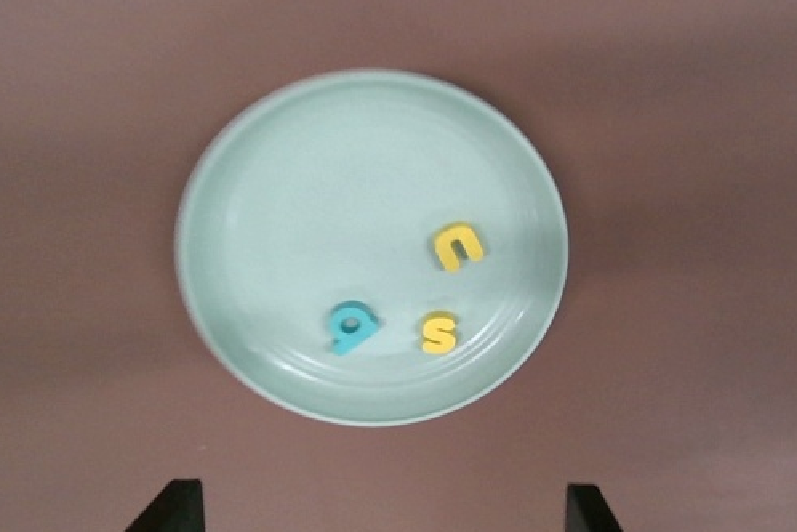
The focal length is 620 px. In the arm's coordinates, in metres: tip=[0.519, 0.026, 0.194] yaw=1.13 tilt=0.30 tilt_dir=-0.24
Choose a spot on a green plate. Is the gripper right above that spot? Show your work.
Green plate: pixel (319, 201)
Spot straight below the gripper: (385, 243)
Offset right in the picture ≈ -0.034 m
Offset up in the picture ≈ 0.025 m
Picture right, in the arm's axes = (cos(yaw), sin(yaw)) = (cos(1.13), sin(1.13)) = (0.427, 0.904)
Picture up, in the arm's axes = (-sin(yaw), cos(yaw)) = (-0.904, 0.427)
Move = offset right × picture right + offset up × picture up = -0.034 × (0.427, 0.904) + 0.025 × (-0.904, 0.427) = (-0.037, -0.020) m
Target = tip + move = (0.519, 0.026) + (-0.037, -0.020) = (0.482, 0.006) m
Distance to move = √((-0.037)² + (-0.020)²) = 0.042 m
Lined up (within 0.02 m)? 0.042 ≥ 0.02, so no
